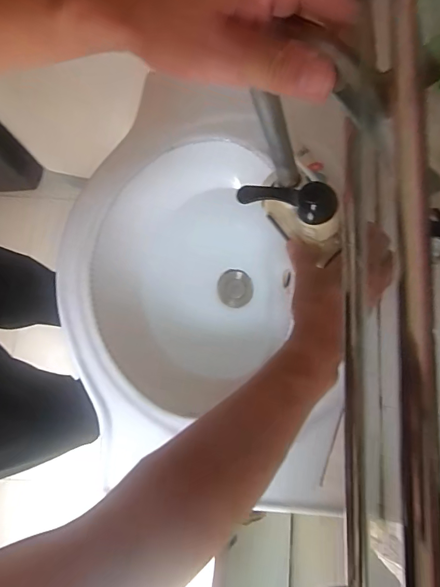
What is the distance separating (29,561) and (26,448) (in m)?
0.411

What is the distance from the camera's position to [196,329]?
66.2 centimetres

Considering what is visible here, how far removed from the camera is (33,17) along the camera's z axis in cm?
23.1

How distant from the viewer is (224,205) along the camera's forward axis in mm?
665

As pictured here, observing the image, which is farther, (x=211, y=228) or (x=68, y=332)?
(x=211, y=228)

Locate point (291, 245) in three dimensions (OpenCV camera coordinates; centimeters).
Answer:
(8.0, -5.3, 45.0)

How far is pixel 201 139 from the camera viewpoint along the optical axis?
2.035 ft

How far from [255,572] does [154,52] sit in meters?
1.481

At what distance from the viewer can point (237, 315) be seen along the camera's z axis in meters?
0.674

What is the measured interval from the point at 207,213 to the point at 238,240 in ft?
0.224

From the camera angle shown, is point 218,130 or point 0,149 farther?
point 0,149

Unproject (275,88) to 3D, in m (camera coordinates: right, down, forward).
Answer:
(0.029, -0.104, 0.205)

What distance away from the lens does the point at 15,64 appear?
0.868ft

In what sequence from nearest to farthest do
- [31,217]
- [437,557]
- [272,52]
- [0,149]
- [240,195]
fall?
[437,557] < [272,52] < [240,195] < [0,149] < [31,217]

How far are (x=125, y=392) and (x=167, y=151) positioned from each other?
36.4cm

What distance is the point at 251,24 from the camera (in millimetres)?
203

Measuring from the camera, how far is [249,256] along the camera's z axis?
0.679 metres

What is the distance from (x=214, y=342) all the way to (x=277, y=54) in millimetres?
501

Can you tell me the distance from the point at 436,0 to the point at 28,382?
68.4 centimetres

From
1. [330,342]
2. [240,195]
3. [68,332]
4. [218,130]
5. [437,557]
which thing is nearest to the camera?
[437,557]

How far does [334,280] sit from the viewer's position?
0.388m

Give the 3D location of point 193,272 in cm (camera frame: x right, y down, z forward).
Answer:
(-4.4, -3.5, 68.1)

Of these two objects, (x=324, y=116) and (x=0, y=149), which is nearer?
(x=324, y=116)
